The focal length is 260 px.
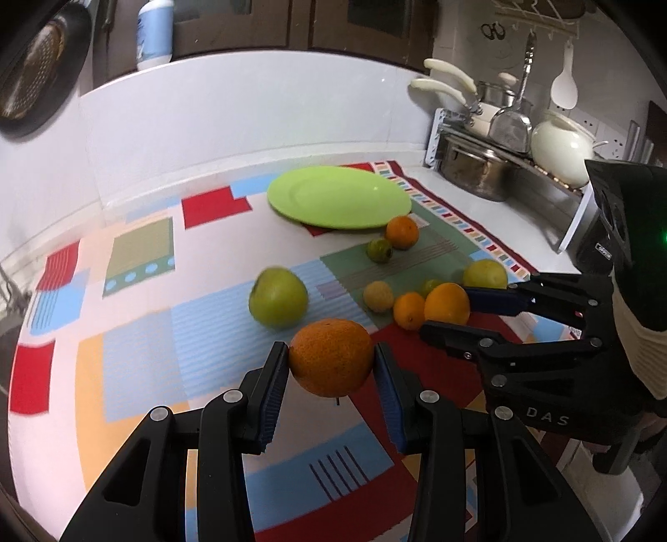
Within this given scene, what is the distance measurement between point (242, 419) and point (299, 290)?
13.3 centimetres

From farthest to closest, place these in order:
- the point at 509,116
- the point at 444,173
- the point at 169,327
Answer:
the point at 444,173 → the point at 509,116 → the point at 169,327

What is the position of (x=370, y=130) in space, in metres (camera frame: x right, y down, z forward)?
(0.086, -0.327, 0.475)

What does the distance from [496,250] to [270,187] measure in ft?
1.190

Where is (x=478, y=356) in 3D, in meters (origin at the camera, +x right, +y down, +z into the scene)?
(0.073, 0.036, 0.108)

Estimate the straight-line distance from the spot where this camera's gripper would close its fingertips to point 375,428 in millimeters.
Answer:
79

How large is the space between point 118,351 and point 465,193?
65.3 centimetres

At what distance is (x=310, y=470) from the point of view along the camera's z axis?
13.3 cm

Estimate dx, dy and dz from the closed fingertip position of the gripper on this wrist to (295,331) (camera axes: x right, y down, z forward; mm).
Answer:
(-29, 6, 83)

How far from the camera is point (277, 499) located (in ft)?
0.379

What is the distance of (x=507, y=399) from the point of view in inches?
2.98

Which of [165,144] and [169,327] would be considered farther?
[165,144]

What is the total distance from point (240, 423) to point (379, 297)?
17.3 cm

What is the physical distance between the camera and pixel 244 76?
28.9cm

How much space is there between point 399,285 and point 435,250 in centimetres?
9.4

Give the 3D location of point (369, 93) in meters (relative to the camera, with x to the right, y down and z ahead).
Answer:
(0.080, -0.382, 0.409)

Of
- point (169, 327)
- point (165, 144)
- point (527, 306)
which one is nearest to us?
point (527, 306)

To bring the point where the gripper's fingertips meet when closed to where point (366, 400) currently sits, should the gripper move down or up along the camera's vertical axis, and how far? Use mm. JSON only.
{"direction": "down", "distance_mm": 51}

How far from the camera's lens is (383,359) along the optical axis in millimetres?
103

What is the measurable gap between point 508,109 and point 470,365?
51.6 centimetres

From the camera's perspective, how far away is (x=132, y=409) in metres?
0.139

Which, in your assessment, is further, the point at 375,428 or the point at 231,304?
the point at 231,304

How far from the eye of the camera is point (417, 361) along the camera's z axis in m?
0.198

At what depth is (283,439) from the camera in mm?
147

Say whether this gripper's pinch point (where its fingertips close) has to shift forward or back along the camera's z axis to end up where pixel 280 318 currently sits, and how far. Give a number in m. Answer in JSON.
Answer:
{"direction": "forward", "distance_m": 0.060}

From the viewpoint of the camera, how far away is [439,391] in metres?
0.178

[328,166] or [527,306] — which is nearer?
[527,306]
